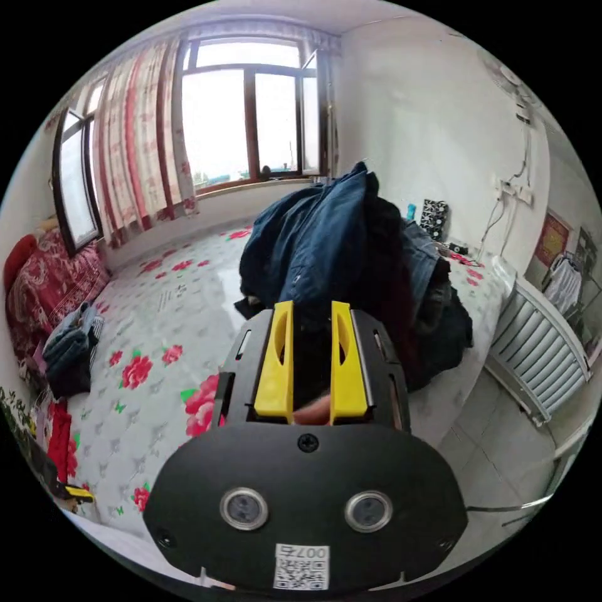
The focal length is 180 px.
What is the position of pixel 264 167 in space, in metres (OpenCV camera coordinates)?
(-0.431, -1.645, 1.699)

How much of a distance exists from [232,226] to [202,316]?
134.8 cm

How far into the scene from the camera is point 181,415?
349 mm

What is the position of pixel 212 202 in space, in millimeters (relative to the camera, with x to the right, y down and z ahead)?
(-862, -1006, 1412)

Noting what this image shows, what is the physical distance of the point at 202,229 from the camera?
4.945 ft

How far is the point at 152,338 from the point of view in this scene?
1.829ft

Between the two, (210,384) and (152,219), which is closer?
(210,384)

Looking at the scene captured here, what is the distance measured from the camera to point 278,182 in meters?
1.644

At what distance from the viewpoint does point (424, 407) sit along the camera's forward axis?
342 mm

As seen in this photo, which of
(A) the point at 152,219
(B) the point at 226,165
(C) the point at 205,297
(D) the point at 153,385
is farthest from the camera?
(B) the point at 226,165

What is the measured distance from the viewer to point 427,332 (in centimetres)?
29.7

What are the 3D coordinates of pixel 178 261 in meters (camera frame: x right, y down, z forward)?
(-0.908, -0.328, 1.098)

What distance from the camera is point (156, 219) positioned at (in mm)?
1196

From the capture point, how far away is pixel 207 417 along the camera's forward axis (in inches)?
13.86

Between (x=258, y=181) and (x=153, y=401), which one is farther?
(x=258, y=181)

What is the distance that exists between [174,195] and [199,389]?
5.535ft

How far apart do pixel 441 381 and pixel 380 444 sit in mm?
545

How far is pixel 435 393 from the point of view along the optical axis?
1.198ft

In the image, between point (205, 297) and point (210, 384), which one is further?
point (205, 297)

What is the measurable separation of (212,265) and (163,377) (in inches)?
28.88

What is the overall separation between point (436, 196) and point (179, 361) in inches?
84.38

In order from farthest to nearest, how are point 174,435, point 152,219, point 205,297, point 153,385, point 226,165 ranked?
point 226,165 > point 152,219 > point 205,297 > point 153,385 > point 174,435

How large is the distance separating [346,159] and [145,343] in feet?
8.455
